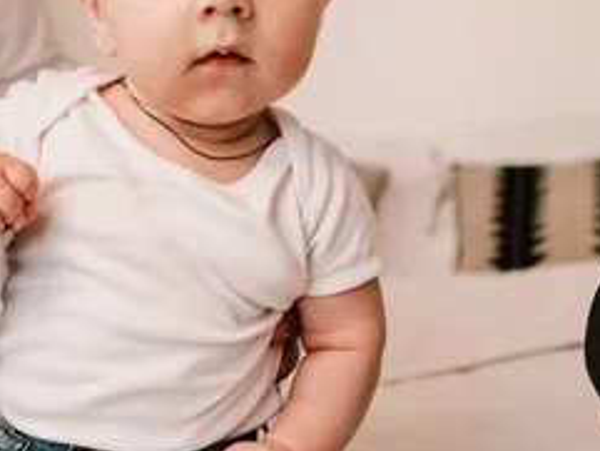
[request] Could you check if the black cord necklace is closer to the camera than 0.87 metres?
[A] No
[B] Yes
[reply] [A]
[request] At what distance from the camera does the baby appear?
[A] 0.82 metres
[B] 1.31 metres
[C] 3.38 metres
[D] 2.10 metres
[reply] [B]
[request] For this image, determine the depth of the spot at (65, 377).
[A] 4.07 metres
[B] 7.14 metres
[C] 1.32 metres
[D] 2.32 metres
[reply] [C]
